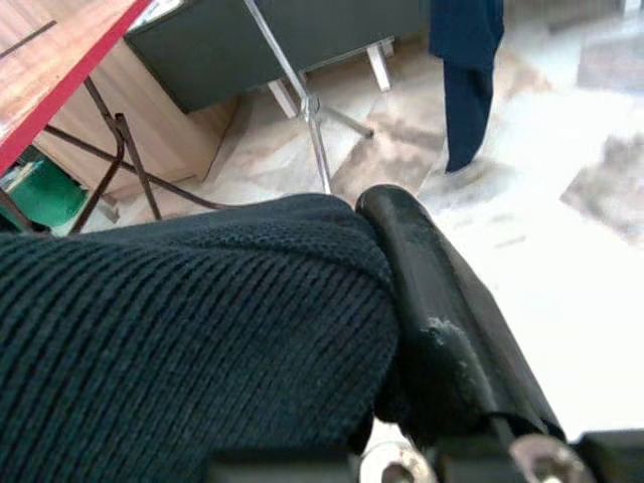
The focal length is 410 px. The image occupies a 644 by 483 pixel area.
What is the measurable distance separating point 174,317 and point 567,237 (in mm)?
946

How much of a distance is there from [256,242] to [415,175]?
1110 mm

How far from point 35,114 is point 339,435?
0.59 meters

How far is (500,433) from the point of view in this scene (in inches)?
2.67

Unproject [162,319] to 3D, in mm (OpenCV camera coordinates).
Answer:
(-24, 12, 61)

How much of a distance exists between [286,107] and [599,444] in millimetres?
1562

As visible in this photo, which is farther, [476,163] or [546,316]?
[476,163]

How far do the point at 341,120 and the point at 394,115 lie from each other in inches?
9.66

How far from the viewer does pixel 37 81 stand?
609 millimetres

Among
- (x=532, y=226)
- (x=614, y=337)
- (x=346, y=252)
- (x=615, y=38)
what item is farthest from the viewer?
(x=615, y=38)

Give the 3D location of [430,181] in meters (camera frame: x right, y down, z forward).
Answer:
(0.282, -0.152, 1.092)

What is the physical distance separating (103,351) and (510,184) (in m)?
1.05

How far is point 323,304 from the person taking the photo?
0.06 meters

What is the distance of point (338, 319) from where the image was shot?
0.197 feet

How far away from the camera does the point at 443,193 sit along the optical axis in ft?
3.44

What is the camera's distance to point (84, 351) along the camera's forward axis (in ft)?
0.20

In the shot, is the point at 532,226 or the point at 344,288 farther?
the point at 532,226

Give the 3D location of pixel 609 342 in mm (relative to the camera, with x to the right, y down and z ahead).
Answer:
(491, 181, 704)

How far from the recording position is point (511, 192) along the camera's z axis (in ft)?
3.17

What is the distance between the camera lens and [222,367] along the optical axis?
0.06 m

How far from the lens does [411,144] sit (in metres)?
1.21

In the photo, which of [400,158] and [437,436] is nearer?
[437,436]

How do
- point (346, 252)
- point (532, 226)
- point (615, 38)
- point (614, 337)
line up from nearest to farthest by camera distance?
point (346, 252), point (614, 337), point (532, 226), point (615, 38)
